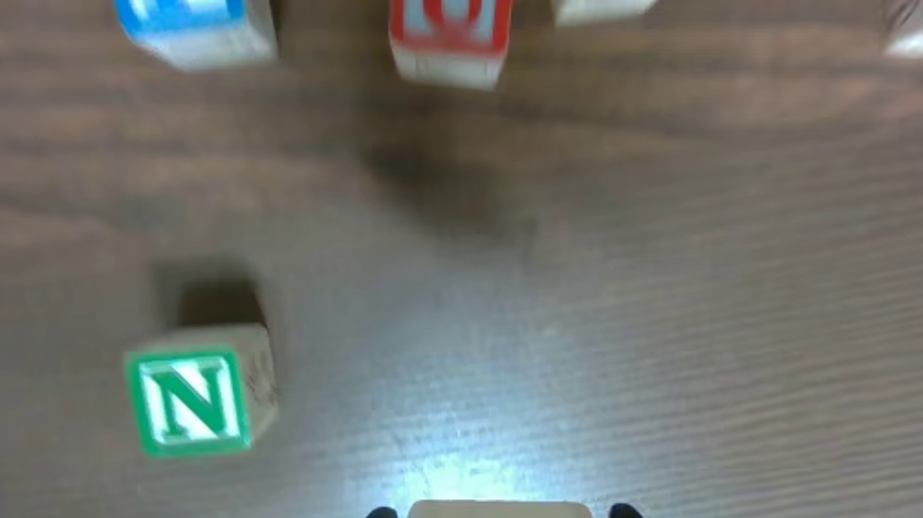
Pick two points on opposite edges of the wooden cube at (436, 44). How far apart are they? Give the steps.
Physical size ≈ 2.9 cm
Edges: (392, 44), (508, 44)
Size in pixels = 508 - 392 = 116 px
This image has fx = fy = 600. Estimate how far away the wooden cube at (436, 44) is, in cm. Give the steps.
Depth = focal length × physical size / size in pixels = 600 × 2.9 / 116 = 15.0 cm
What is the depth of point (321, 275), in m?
0.19
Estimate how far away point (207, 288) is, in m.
0.18
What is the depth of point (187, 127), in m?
0.18
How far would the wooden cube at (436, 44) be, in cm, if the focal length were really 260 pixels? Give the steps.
Depth = focal length × physical size / size in pixels = 260 × 2.9 / 116 = 6.5 cm
